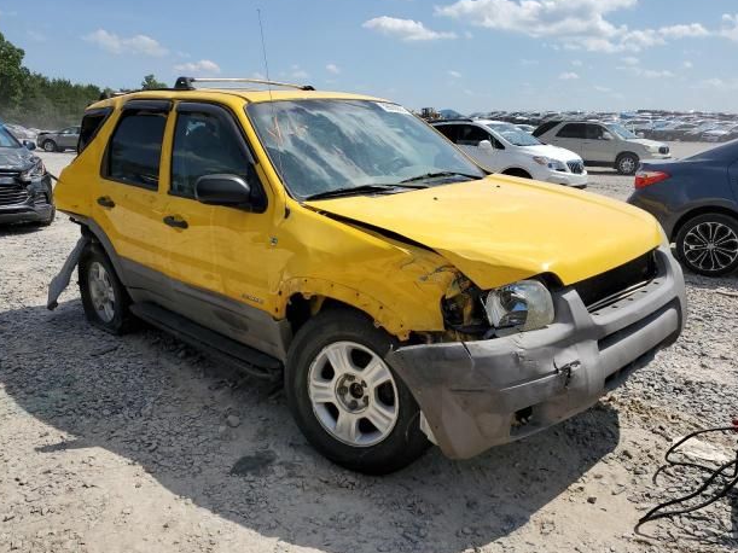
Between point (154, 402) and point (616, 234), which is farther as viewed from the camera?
point (154, 402)

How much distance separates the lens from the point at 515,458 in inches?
136

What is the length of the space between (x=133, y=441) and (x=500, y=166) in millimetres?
11751

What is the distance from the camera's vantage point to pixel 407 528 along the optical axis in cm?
294

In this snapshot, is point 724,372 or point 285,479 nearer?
point 285,479

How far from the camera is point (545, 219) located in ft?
11.1

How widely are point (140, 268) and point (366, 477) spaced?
2.45m

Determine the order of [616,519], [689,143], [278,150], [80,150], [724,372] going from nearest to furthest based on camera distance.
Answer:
1. [616,519]
2. [278,150]
3. [724,372]
4. [80,150]
5. [689,143]

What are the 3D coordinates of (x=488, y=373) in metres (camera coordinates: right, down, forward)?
(0.50, 0.40, 2.65)

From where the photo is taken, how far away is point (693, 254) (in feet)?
23.4

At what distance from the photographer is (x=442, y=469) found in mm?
3372

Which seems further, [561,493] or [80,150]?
[80,150]

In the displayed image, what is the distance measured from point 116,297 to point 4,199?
5.76 m

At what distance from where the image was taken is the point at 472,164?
4.65 m

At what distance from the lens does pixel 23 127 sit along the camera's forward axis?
166ft

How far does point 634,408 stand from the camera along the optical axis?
3.97 metres

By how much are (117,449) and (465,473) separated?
194 cm

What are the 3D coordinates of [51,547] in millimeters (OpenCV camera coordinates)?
(-1396, 1192, 2836)

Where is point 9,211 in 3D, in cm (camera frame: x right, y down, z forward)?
(-538, -97, 962)

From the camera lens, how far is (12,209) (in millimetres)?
9664

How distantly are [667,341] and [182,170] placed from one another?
10.3ft

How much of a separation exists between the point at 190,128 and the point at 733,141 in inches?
236

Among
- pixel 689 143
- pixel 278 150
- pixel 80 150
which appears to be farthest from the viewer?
pixel 689 143
